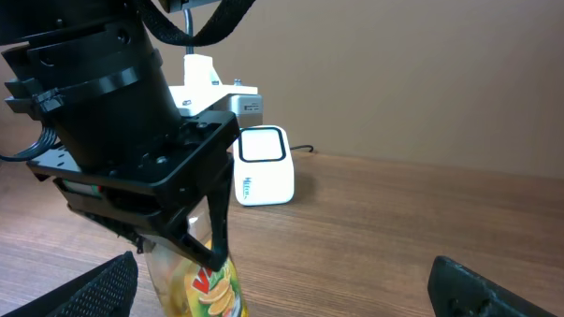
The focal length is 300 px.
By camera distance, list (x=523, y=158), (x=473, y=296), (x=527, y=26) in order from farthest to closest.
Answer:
(x=523, y=158) > (x=527, y=26) > (x=473, y=296)

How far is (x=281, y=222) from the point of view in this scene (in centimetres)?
43.0

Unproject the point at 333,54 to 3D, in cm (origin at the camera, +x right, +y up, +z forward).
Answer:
(9.4, 19.0, 55.6)

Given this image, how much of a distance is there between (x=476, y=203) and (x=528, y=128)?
185mm

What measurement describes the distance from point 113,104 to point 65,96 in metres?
0.02

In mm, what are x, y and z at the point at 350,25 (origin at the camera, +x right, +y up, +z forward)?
(119, 232, 529)

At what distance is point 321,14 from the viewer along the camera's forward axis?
533mm

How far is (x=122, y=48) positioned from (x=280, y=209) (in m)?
0.36

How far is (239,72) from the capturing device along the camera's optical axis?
61.8cm

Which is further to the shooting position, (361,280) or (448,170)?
(448,170)

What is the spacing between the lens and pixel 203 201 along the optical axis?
18.8cm

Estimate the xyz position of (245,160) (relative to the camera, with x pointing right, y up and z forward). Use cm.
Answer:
(-5.5, -0.3, 46.1)

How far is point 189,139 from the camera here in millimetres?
149

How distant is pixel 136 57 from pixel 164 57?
57.9cm

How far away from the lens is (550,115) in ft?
1.67

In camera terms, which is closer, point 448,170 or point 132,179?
point 132,179

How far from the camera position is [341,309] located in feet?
0.99

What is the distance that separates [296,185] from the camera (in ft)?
1.71

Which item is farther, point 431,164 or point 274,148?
point 431,164

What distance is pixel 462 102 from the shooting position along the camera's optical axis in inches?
21.03

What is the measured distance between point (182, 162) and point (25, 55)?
2.70 inches

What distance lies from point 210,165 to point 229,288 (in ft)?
0.39

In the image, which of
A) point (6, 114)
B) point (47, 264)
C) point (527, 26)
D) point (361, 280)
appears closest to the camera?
point (361, 280)
